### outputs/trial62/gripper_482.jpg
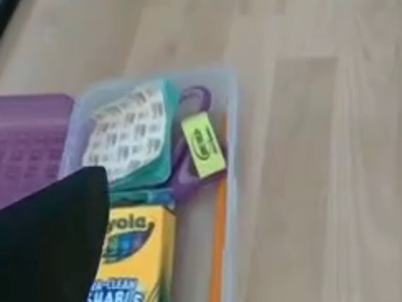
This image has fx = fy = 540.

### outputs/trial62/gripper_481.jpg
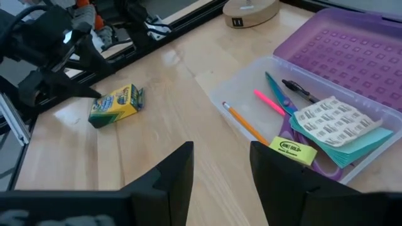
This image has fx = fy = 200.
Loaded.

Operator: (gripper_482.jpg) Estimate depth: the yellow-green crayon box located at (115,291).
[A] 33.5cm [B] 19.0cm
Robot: A
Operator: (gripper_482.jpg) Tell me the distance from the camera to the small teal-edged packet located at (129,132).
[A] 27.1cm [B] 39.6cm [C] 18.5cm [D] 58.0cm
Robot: B
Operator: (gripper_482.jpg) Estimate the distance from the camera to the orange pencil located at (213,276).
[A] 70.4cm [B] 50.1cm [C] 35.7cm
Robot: C
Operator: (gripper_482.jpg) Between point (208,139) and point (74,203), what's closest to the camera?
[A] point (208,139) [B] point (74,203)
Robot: B
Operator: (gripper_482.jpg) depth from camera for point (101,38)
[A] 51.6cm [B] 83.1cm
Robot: A
